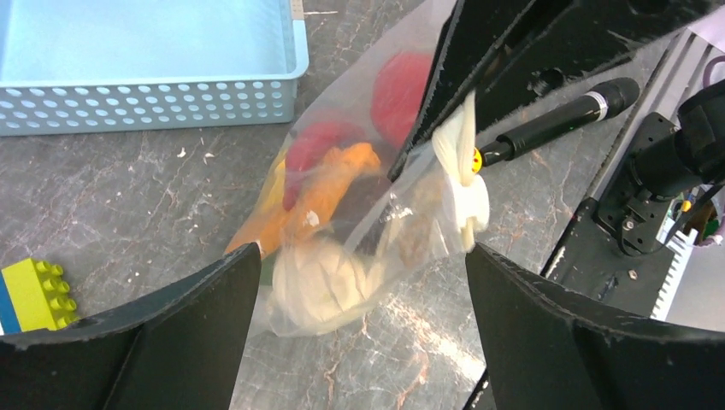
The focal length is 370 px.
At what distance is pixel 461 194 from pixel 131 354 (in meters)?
0.082

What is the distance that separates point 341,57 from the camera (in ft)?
1.408

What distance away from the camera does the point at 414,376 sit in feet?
1.060

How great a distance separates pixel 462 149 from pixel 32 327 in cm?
32.0

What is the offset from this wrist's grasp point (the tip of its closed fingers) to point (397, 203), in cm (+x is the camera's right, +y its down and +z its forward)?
(1.2, -1.9, -1.3)

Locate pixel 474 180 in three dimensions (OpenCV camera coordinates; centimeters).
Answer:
(2.9, -0.7, 10.3)

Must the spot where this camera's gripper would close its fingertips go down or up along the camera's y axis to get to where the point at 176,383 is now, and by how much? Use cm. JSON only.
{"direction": "down", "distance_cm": 2.1}

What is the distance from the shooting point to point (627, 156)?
0.443 meters

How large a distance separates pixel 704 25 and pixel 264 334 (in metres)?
0.752

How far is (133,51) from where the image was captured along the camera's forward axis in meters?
0.381

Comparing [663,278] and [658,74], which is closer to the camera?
[663,278]

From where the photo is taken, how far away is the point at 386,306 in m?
0.339

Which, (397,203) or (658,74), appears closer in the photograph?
(397,203)

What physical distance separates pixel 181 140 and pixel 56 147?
0.350ft

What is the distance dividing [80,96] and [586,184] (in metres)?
0.505

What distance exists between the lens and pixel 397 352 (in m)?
0.327

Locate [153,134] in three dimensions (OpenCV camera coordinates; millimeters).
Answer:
(-209, -70, 356)

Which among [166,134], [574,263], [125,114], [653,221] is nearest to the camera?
[125,114]

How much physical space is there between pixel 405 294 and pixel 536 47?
0.276 meters

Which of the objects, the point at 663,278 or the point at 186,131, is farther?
the point at 663,278

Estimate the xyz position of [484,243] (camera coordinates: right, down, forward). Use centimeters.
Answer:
(11.9, 3.8, 38.0)

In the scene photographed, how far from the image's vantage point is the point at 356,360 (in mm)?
319

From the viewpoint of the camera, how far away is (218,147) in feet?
1.194

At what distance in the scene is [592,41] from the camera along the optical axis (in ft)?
0.304

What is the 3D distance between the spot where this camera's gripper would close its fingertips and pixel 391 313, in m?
0.206

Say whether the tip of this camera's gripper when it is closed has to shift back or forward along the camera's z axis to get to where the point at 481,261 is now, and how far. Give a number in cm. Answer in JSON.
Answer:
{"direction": "back", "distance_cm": 1.8}

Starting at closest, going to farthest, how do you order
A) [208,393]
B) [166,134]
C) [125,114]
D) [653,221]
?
[208,393], [125,114], [166,134], [653,221]
